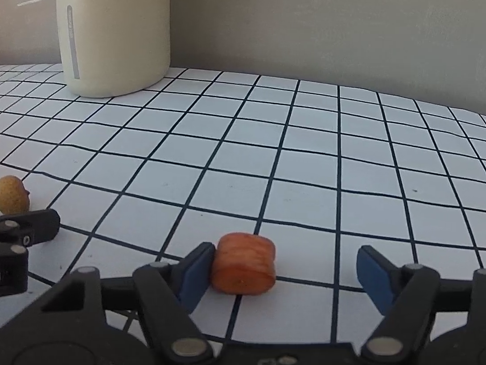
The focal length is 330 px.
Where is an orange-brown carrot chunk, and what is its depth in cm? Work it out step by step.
Position in the image: (243, 265)
Edges: (213, 262), (274, 264)
Span in the image = √((274 − 213)² + (264 − 262)²) = 61 px
Real span ≈ 2.5 cm
Depth = focal length × real span / span in the image = 330 × 2.5 / 61 = 13.5 cm
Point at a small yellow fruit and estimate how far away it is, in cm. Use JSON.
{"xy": [10, 193], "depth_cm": 15.2}
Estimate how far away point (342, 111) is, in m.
0.33
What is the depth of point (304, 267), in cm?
17.0
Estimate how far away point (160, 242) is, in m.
0.17
